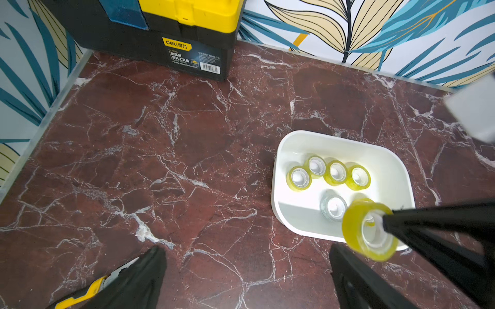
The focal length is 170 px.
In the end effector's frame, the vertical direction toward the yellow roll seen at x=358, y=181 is down.
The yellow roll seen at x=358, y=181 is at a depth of 356 mm.
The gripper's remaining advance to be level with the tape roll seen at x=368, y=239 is 47 mm.
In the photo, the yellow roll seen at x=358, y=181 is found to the right of the gripper.
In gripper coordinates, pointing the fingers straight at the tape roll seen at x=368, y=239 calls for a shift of 112 mm right and 51 mm down.
